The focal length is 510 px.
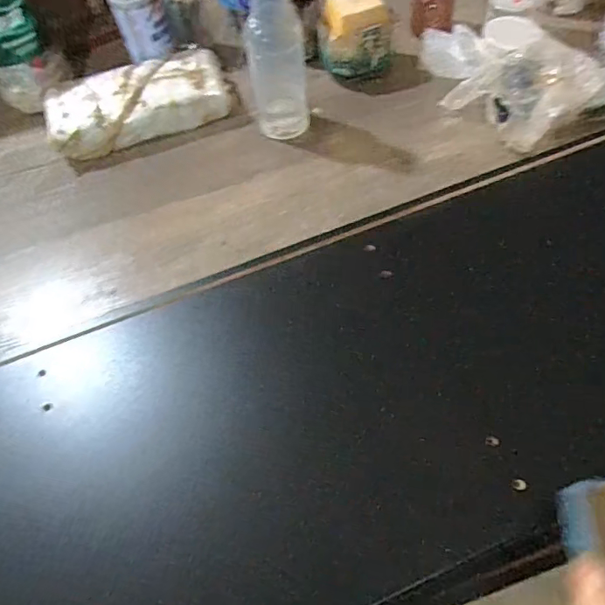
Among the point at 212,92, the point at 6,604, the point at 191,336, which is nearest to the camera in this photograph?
the point at 191,336

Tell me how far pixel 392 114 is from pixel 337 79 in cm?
10.4

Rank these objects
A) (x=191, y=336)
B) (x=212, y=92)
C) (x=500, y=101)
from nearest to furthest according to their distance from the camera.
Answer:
(x=191, y=336) → (x=500, y=101) → (x=212, y=92)

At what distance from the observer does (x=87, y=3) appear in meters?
0.86

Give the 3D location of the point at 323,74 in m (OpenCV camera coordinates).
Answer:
(0.030, -0.330, 0.743)

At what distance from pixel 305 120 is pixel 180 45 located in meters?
0.24

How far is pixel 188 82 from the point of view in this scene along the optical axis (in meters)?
0.68

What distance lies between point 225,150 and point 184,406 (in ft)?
1.19

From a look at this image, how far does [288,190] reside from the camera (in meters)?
0.63

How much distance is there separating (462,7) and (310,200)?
1.441 ft

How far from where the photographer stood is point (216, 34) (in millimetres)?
821

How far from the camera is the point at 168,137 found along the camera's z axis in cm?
70.0

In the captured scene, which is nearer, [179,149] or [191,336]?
[191,336]

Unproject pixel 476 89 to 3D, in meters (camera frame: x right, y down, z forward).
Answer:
(0.223, -0.272, 0.656)

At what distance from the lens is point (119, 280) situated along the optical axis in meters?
0.59

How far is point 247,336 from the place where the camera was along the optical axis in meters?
0.48

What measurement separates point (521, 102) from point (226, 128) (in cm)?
38.1

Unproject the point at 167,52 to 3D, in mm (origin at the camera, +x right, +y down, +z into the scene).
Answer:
(-194, -360, 738)

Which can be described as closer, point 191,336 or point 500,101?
point 191,336

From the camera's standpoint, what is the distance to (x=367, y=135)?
669mm

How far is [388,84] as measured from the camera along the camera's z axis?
71.3 cm

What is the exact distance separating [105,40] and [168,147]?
34.7 centimetres

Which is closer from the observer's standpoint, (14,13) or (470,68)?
(14,13)
